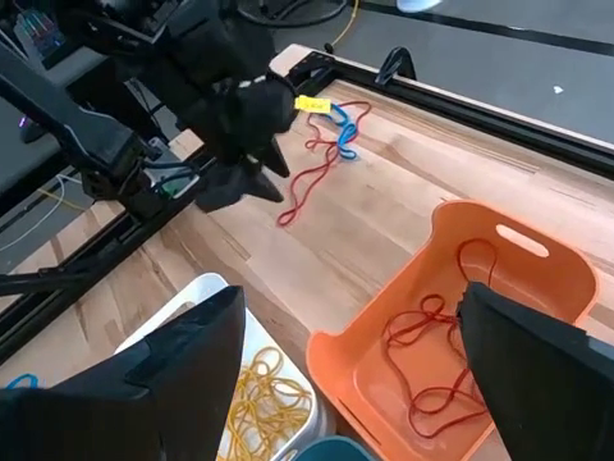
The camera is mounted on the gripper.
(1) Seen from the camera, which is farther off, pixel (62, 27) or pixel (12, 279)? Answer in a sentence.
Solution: Pixel (12, 279) is farther.
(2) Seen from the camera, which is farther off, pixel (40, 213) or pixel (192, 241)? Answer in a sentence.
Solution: Pixel (40, 213) is farther.
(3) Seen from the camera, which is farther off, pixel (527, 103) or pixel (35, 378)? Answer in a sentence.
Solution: Pixel (527, 103) is farther.
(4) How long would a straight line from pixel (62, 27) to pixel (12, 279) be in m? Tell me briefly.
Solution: approx 0.351 m
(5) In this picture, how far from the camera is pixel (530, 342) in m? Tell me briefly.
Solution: Approximately 0.075 m.
